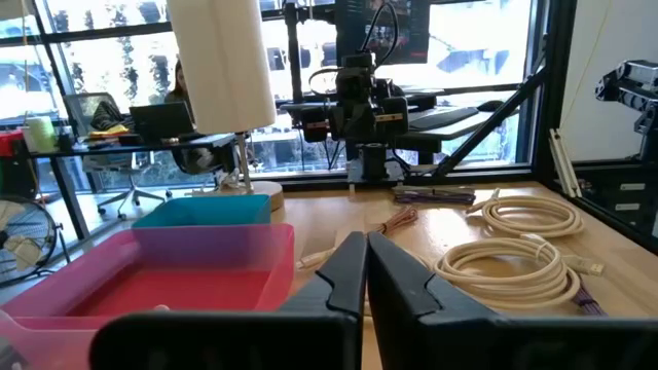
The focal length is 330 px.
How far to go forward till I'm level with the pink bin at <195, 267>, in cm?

31.9 centimeters.

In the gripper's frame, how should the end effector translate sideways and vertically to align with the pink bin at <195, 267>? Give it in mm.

Left: 211 millimeters / down: 219 millimeters.

